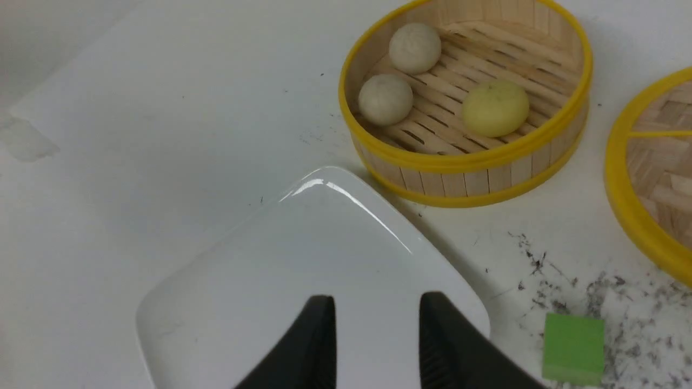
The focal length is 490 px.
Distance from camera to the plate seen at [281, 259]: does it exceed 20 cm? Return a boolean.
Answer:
true
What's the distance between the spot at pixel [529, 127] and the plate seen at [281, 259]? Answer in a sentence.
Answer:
The real-world distance between the spot at pixel [529, 127] and the plate seen at [281, 259] is approximately 24.4 cm.
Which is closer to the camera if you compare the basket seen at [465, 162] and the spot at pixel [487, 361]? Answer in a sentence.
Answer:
In this photo, of the basket seen at [465, 162] and the spot at pixel [487, 361], the one closer to the camera is the spot at pixel [487, 361].
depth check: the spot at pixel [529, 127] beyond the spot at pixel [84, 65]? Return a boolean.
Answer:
false
